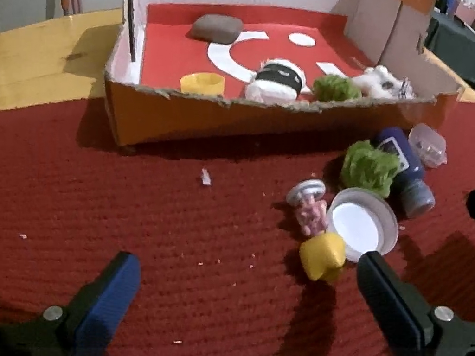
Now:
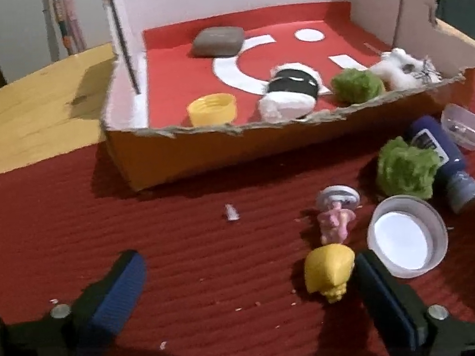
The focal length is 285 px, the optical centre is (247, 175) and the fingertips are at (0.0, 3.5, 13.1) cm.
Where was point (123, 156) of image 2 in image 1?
[118, 109]
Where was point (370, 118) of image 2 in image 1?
[344, 119]
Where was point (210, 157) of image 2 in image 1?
[196, 124]
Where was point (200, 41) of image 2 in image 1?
[200, 25]
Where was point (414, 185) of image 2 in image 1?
[374, 182]
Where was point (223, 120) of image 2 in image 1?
[214, 93]
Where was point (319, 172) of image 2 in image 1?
[290, 158]
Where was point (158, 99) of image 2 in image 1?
[151, 68]
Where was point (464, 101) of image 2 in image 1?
[434, 124]
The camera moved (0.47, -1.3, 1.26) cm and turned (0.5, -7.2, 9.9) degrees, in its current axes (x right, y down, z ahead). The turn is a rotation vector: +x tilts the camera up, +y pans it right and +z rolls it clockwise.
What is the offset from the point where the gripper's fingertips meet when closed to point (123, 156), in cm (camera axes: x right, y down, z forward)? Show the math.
In image 1: (118, 109)
Lens distortion: too large to triangulate
Estimated depth ≈ 12.4 cm
Right of the camera ≈ -5.8 cm
Down from the camera ≈ -0.9 cm
From the fingertips = (right, down, depth) - fingertips = (-5.8, -0.9, 12.4) - (0.0, 3.5, 13.1) = (-5.8, -4.4, -0.7) cm
If I closed now, would that point be between the fingertips? no
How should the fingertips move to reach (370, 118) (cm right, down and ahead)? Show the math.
In image 1: (344, 119)
Lens distortion: large, but it has little effect on this depth
Corrected for the turn = (344, 119) rotated by (-0.5, 7.2, -9.9) degrees = (374, 99)
Shift in y = 99 - 118 = -19 px
Pixels from centre = 99 - 175 = -76 px
Depth = (focal length * move down - pixels from centre * move ahead) / shift = (285 * (-1.3) - (-76) * 1.26) / (-19) = (-370.5 - (-95.76)) / (-19) = -274.74 / (-19) = 14.5 cm
Right of the camera ≈ 6.8 cm
Down from the camera ≈ -3.1 cm
From the fingertips = (right, down, depth) - fingertips = (6.8, -3.1, 14.5) - (0.0, 3.5, 13.1) = (6.8, -6.6, 1.4) cm
If I closed now, would that point be between the fingertips? no
